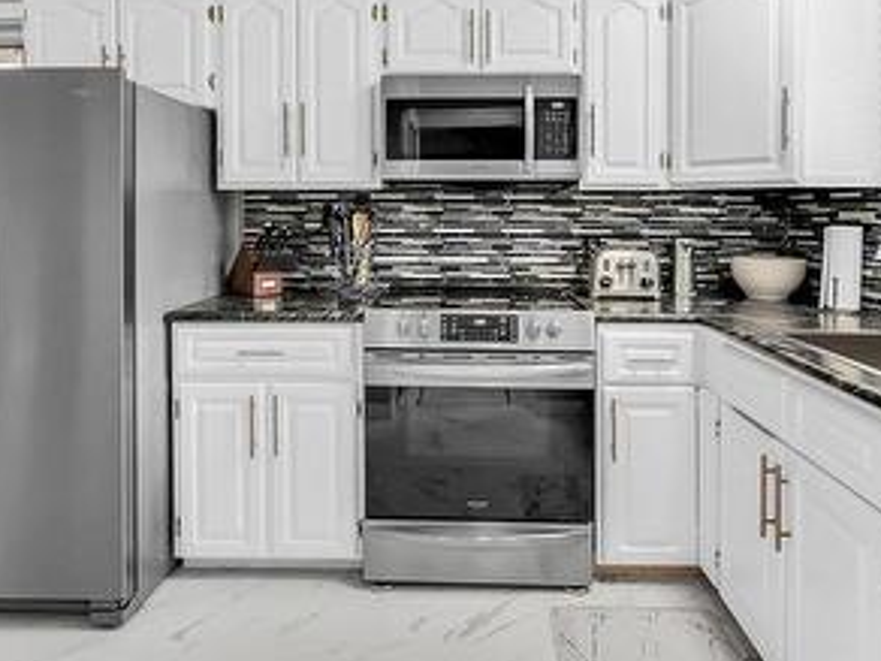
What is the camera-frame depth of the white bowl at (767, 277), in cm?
319.4
